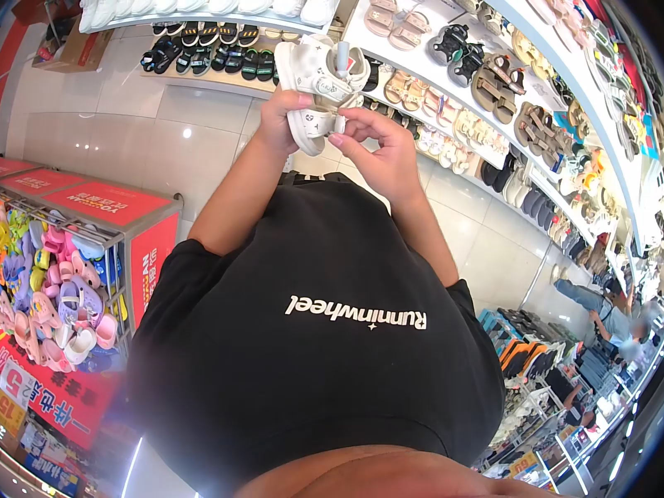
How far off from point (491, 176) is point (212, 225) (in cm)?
147.8

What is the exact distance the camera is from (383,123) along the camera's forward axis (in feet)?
0.831

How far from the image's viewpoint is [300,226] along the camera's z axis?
0.961 feet

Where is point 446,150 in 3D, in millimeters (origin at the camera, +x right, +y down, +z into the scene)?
(671, -561, 1293)

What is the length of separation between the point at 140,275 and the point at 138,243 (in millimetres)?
162

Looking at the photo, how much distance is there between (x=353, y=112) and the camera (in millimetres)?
262

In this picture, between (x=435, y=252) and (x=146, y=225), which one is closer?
(x=435, y=252)

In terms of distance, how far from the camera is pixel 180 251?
322mm

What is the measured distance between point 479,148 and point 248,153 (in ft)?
3.680

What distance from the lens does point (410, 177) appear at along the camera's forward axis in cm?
28.2

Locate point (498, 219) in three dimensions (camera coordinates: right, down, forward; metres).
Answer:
(1.367, -0.242, 1.760)

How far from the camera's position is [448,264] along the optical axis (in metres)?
0.380

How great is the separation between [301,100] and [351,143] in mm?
76

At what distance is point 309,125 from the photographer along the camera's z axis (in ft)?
0.874

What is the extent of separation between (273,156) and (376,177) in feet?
0.441

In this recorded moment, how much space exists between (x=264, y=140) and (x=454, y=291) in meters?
0.366

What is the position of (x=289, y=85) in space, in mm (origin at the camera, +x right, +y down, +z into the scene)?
(-44, -181, 237)

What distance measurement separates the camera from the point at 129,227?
74.8cm

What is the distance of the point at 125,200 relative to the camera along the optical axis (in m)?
0.964
